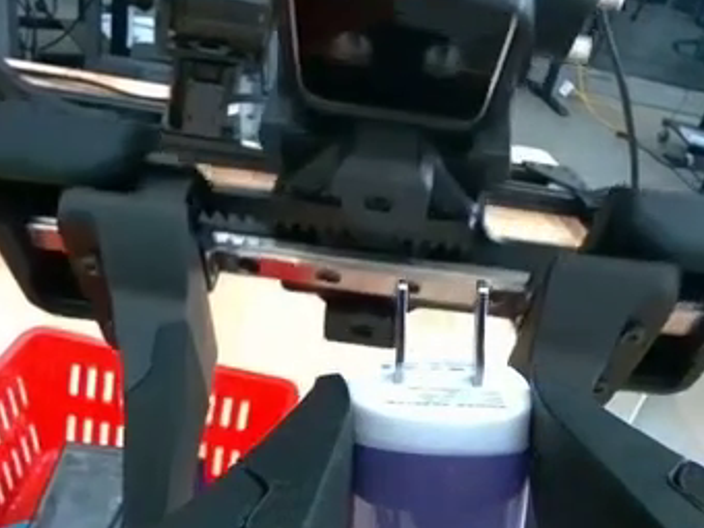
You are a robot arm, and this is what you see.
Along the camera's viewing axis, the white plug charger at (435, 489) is 9.6 cm out.
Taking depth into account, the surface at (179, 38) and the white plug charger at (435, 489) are 48.3 cm apart.
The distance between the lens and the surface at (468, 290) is 16.6 cm.
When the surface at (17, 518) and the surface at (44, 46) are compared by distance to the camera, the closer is the surface at (17, 518).
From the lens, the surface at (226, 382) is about 27.9 cm away.
